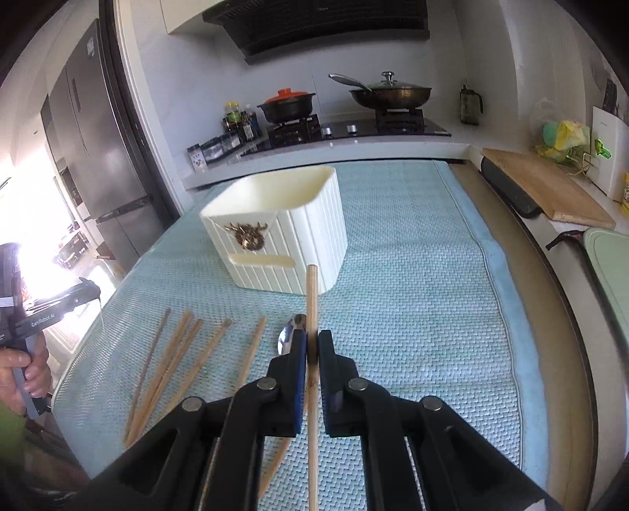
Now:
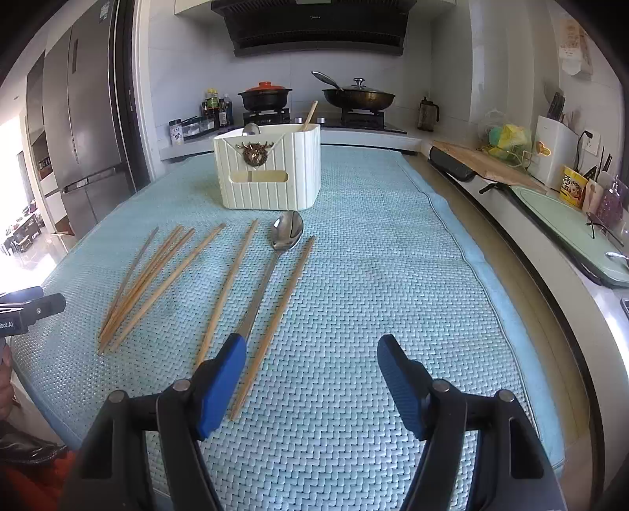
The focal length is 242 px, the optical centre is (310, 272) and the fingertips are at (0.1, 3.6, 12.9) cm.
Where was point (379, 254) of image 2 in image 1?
[405, 380]
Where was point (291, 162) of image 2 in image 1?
[295, 245]
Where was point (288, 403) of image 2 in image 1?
out of view
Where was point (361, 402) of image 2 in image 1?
out of view
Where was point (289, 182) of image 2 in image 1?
[298, 268]
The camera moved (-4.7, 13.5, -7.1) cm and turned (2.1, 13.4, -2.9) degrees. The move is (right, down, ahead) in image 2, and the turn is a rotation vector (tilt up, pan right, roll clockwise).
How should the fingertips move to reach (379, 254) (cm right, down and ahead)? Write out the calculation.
In image 1: (405, 380)
Lens distortion: too large to triangulate
Depth by eye ≈ 28.6 cm
Right of the camera ≈ 8.4 cm
Down from the camera ≈ -2.1 cm
Offset = (right, down, depth) - fingertips = (8.4, -2.1, 28.6) - (0.1, 3.6, 12.9) = (8.3, -5.7, 15.7) cm
Is that point where the fingertips would close? no
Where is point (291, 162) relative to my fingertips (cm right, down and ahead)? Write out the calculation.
In image 1: (295, 245)
Lens distortion: too large to triangulate
Depth by eye ≈ 31.5 cm
Right of the camera ≈ -2.6 cm
Down from the camera ≈ -15.5 cm
Offset = (right, down, depth) - fingertips = (-2.6, -15.5, 31.5) - (0.1, 3.6, 12.9) = (-2.7, -19.1, 18.6) cm
Is that point where the fingertips would close? no
